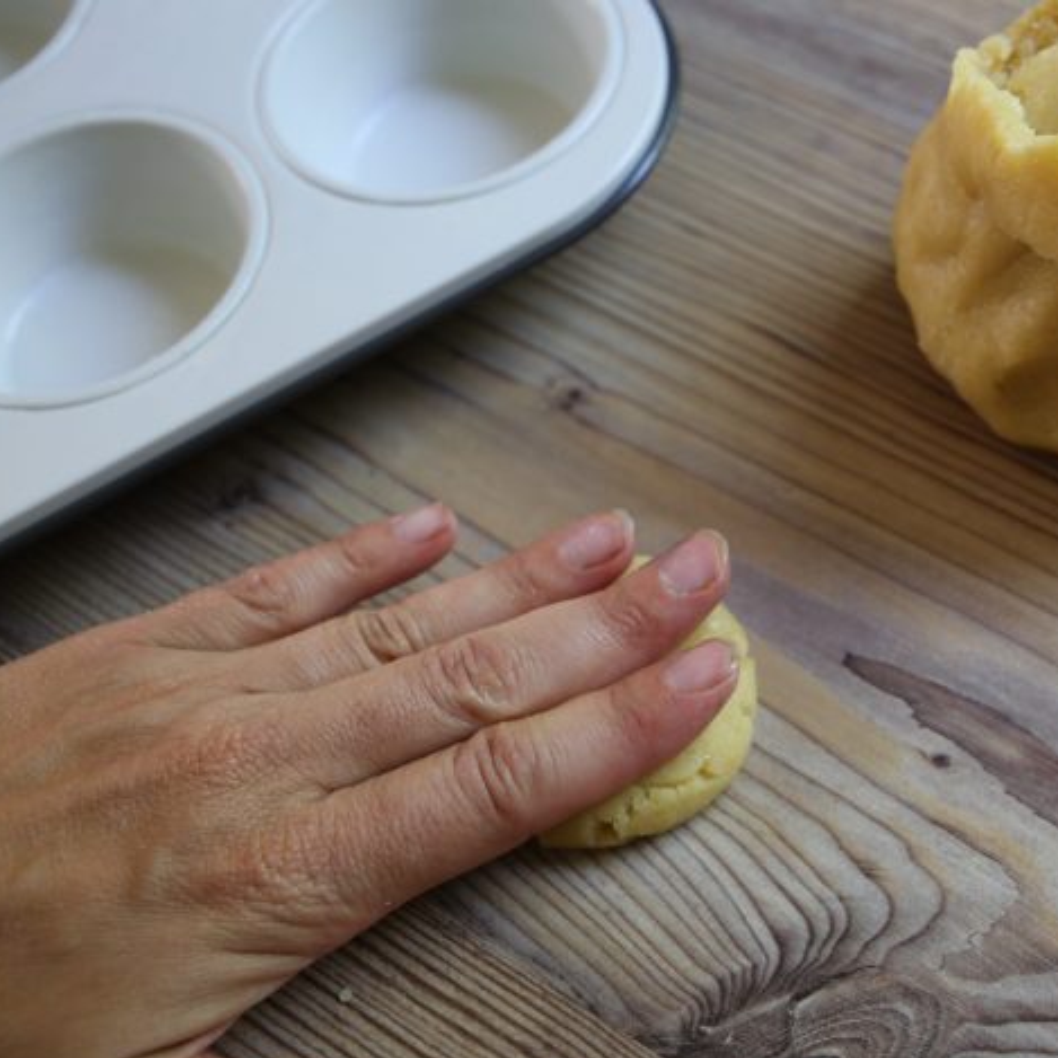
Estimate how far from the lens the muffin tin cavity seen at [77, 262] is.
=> 0.431 m.
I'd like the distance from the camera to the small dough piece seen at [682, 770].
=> 0.353 m.
